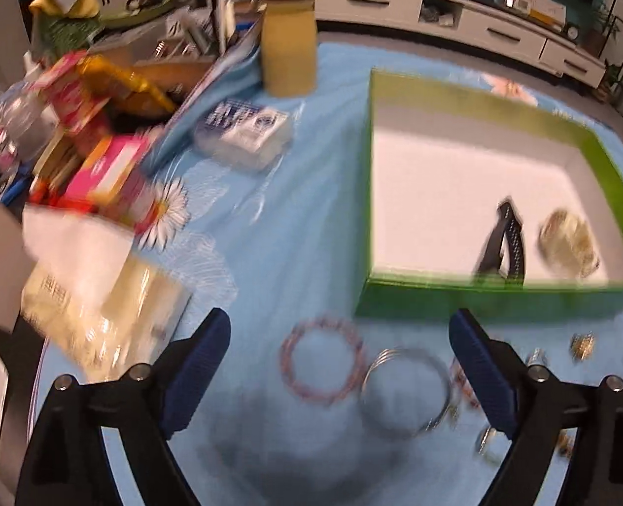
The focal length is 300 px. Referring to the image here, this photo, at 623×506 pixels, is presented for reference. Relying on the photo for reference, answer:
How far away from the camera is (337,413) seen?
0.167m

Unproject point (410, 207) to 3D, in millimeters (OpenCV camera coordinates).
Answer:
(83, -37, 241)

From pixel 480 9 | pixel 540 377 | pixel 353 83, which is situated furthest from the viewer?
pixel 480 9

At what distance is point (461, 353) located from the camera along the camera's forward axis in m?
0.100

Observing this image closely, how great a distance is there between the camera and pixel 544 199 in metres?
0.247

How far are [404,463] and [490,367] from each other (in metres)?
0.120

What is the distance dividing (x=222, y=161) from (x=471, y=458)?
316 millimetres

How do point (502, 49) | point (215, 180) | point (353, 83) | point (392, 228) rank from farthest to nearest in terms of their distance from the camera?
point (502, 49), point (353, 83), point (215, 180), point (392, 228)

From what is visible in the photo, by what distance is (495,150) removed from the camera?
0.911 feet

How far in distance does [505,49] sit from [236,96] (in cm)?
186.4

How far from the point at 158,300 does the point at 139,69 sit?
310 millimetres

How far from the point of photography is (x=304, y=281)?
211mm

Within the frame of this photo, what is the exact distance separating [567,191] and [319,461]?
0.365 m

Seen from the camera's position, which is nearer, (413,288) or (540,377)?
(540,377)

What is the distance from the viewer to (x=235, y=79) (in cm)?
27.5

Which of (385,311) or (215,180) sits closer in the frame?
(385,311)

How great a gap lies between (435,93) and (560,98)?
194.3 centimetres

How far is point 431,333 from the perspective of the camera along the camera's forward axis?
0.190m

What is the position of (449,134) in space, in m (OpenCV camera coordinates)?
(0.143, -0.122, 0.274)

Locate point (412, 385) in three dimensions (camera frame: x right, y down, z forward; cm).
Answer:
(6.2, 8.6, 17.4)

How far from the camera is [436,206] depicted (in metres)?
0.242

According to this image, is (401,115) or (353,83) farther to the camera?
(353,83)

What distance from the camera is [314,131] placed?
289 mm
